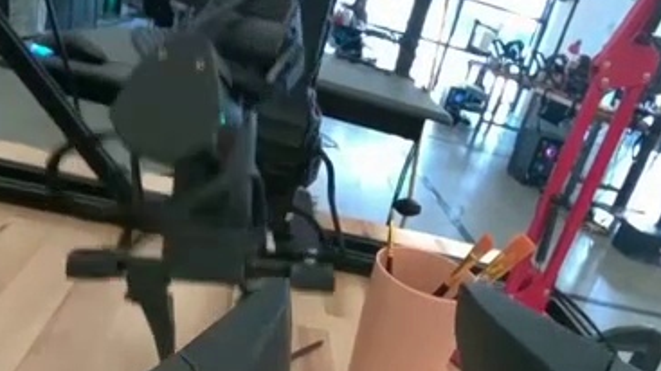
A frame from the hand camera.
[request] Which would the camera see as farther away: point [123, 272] or point [409, 171]?
[reply] point [409, 171]
[request] Which would the camera see as farther away: point [476, 26] or point [645, 251]?
[reply] point [476, 26]
[request] Which would the camera see as farther away: point [660, 244] or point [523, 87]?
[reply] point [523, 87]
[request] how far between point [645, 251] and point [492, 202]
Give it in m.
[reply] 1.10
[request] Roughly how far is point [123, 272] from point [409, 171] in the actual scene? Give it in m.
[reply] 0.99
[request] Depth of point [492, 202] from the viewer? Give it in m.
[reply] 4.35
